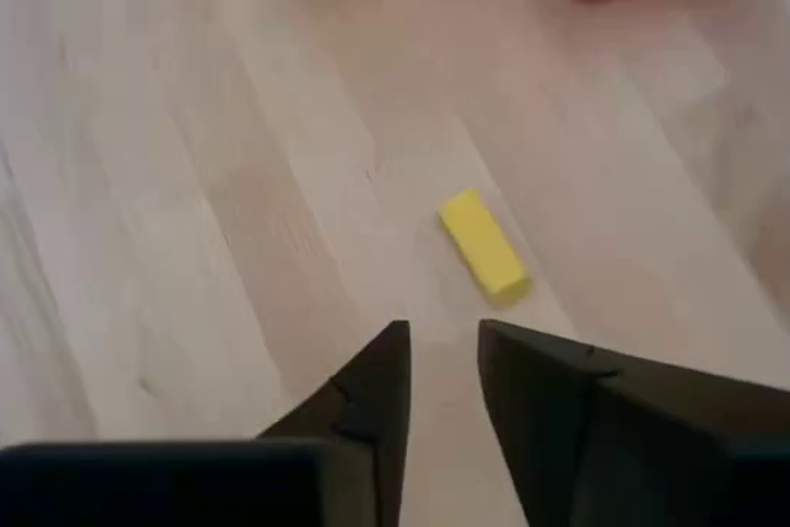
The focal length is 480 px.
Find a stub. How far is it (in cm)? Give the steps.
Position in the image: (483, 245)
Opposite edges: (454, 195), (516, 301)
Size in pixels = sqrt((516 - 454)**2 + (301 - 195)**2) = 123 px
True size ~ 6.1 cm
Depth = focal length * true size / size in pixels = 480 * 6.1 / 123 = 23.8 cm
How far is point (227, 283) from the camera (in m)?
0.242
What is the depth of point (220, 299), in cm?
24.1
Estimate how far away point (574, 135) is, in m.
0.248
